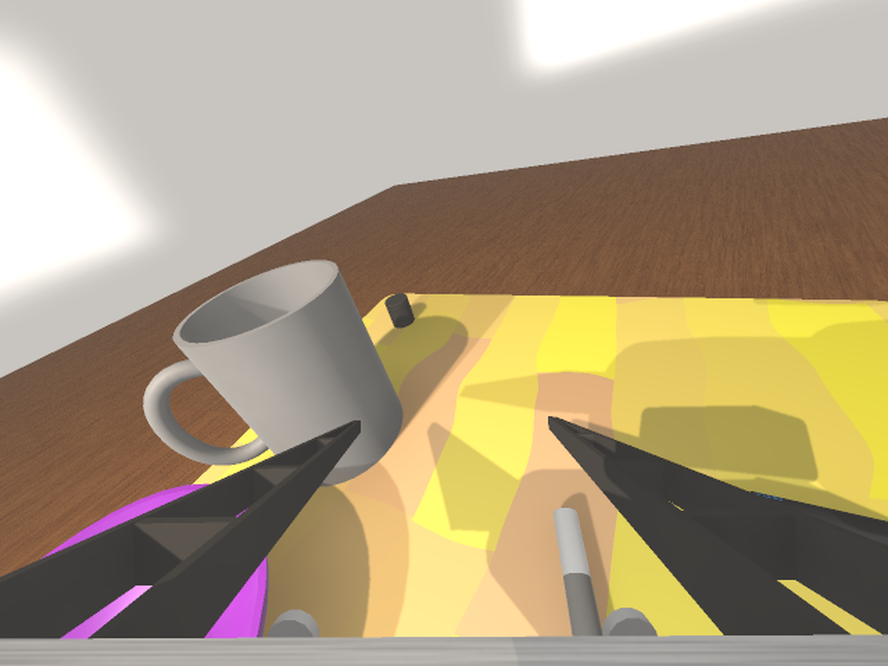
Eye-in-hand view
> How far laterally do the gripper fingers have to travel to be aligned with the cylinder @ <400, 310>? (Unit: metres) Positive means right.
-0.050
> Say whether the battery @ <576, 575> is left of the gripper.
No
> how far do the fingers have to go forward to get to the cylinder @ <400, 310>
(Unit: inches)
6.1
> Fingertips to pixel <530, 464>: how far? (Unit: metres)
0.054
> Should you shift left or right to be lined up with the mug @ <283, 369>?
left
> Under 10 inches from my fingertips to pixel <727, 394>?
Yes
